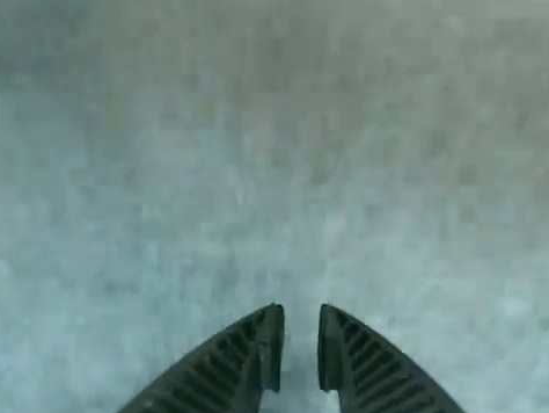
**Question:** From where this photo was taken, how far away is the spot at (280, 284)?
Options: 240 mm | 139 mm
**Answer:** 139 mm

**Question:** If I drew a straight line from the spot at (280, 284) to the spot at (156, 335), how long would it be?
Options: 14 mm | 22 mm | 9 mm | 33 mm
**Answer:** 33 mm

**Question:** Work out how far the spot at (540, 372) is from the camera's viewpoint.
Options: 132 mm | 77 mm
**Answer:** 132 mm

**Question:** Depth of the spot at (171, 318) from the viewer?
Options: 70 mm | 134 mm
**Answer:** 134 mm

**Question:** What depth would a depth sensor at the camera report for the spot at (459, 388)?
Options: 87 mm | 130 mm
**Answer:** 130 mm

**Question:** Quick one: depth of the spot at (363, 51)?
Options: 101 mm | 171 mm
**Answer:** 171 mm

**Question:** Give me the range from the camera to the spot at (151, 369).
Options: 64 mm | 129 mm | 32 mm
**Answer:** 129 mm

